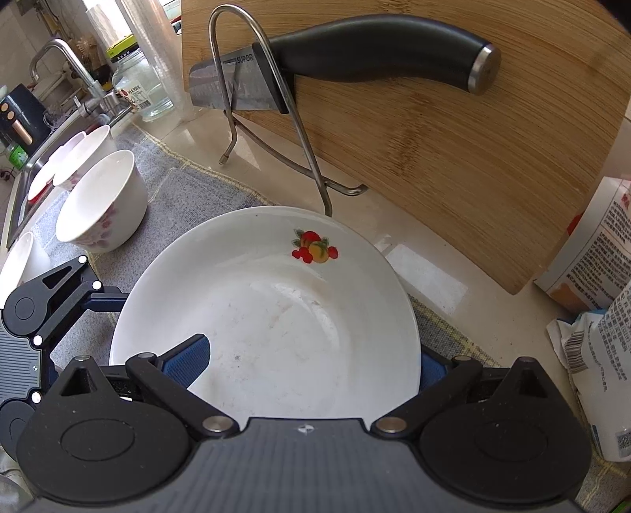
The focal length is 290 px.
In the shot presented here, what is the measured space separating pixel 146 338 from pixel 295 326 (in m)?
0.101

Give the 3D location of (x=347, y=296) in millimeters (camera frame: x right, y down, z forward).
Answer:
(24, 15, 162)

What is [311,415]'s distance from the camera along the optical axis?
0.146 metres

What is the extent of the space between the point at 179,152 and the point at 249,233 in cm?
19.7

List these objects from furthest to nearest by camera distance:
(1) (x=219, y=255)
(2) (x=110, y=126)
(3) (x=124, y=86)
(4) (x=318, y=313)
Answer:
(2) (x=110, y=126) → (3) (x=124, y=86) → (1) (x=219, y=255) → (4) (x=318, y=313)

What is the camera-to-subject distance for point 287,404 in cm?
15.2

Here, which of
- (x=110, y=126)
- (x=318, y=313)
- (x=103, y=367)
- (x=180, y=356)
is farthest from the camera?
(x=110, y=126)

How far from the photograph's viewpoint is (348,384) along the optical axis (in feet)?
0.488

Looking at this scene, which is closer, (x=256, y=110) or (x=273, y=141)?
(x=256, y=110)

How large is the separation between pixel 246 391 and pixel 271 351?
0.028m

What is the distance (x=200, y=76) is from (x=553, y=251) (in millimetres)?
288

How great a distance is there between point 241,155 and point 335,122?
6.00 inches

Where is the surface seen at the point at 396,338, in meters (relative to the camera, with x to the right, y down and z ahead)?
(0.043, 0.032, 0.132)

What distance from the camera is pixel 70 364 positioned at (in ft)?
0.230

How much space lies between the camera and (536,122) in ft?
0.212

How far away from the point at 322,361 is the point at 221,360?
2.53 inches

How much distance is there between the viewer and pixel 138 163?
0.310m

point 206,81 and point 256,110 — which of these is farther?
point 206,81

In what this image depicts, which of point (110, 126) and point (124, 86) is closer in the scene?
point (124, 86)

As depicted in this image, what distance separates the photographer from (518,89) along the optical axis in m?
0.064

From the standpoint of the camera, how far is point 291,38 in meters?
0.104

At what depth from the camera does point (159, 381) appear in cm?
7.1

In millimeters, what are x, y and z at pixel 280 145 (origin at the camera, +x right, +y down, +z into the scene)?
(-23, -117, 257)
